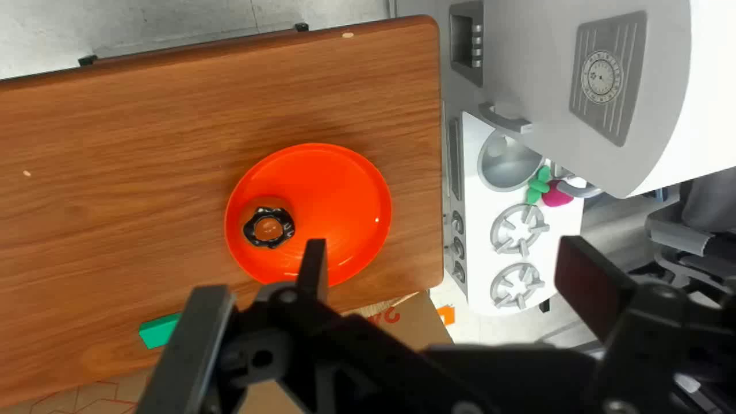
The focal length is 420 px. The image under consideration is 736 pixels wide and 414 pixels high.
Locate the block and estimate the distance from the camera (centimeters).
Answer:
[154, 333], 48.8 centimeters

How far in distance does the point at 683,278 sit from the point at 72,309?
5.149 ft

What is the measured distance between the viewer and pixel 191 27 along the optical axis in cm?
100.5

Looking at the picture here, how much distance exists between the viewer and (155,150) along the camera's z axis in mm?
401

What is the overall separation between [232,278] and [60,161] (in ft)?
0.667

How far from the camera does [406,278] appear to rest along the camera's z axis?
562mm

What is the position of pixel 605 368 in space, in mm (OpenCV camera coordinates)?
(43, 29, 78)

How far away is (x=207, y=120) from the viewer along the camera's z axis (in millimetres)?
400

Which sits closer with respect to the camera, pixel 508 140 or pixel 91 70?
pixel 91 70

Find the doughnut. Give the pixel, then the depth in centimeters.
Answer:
(267,213), 43.8 centimeters

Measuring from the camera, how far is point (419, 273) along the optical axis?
0.564 metres

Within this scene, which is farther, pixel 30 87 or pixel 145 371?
pixel 145 371

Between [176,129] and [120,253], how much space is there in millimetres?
150

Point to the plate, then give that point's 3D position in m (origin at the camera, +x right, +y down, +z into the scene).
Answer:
(345, 190), at (-0.028, -0.021, 0.471)

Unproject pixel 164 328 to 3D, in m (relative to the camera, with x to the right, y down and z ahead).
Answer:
(-0.238, 0.138, 0.487)

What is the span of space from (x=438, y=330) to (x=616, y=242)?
1.381m

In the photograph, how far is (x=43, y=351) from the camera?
0.470 metres

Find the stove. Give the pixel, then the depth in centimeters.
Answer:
(521, 259), 108.6 centimeters

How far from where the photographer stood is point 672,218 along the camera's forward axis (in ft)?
3.666

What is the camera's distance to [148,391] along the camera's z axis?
3.19 inches

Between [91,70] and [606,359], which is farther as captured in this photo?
[91,70]
